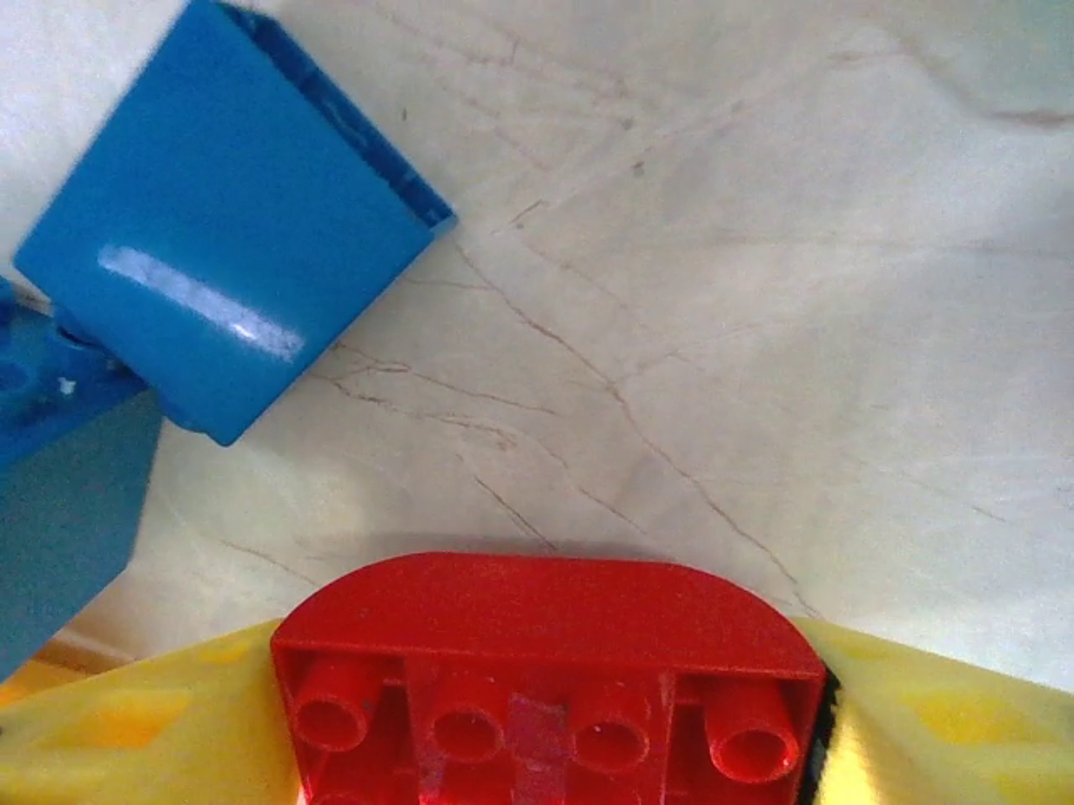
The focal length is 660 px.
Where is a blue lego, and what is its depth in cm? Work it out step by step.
Location: (227, 311)
Edge pixels: (96, 337), (342, 92)
Apparent span = sqrt((342 - 96)^2 + (337 - 92)^2) = 347 px
Physical span: about 4.0 cm
Depth = focal length * physical span / apparent span = 660 * 4.0 / 347 = 7.6 cm
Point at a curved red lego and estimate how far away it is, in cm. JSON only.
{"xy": [546, 663], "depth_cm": 7.2}
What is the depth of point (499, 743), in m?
0.074
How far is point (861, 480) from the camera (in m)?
0.091
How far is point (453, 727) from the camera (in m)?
0.076
